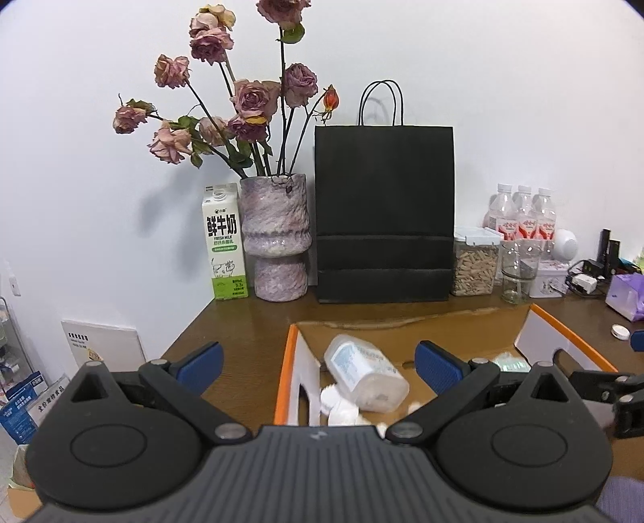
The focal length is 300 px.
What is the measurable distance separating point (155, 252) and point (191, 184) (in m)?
0.214

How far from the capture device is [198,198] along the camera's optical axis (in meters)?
0.669

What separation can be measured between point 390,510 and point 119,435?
57 mm

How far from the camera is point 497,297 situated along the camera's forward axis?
55.2 cm

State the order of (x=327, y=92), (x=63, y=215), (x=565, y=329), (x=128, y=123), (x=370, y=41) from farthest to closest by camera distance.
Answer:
(x=63, y=215)
(x=370, y=41)
(x=128, y=123)
(x=327, y=92)
(x=565, y=329)

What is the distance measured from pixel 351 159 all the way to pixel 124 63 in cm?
71.3

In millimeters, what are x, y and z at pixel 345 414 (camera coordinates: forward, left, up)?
(269, -25, -141)

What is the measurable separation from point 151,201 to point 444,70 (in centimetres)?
78.2

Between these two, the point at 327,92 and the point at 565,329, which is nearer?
the point at 565,329

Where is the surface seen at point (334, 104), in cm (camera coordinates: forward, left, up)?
(38.9, -2.1, 23.8)

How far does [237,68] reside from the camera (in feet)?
1.854

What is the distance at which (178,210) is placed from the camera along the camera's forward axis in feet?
2.238

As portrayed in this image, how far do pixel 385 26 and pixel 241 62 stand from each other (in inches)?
13.51

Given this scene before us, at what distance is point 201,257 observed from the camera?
28.13 inches

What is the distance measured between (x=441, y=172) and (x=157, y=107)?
683mm

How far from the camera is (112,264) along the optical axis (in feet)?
2.453

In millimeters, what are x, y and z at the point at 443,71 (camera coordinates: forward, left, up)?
(529, -280, 448)

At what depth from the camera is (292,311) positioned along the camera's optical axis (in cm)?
56.2

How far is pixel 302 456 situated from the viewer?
51 mm

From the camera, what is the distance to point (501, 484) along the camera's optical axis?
37 millimetres

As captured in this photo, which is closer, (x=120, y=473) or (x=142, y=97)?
(x=120, y=473)

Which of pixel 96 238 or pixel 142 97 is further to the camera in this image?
pixel 96 238

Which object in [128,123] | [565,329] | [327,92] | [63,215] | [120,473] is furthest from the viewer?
[63,215]
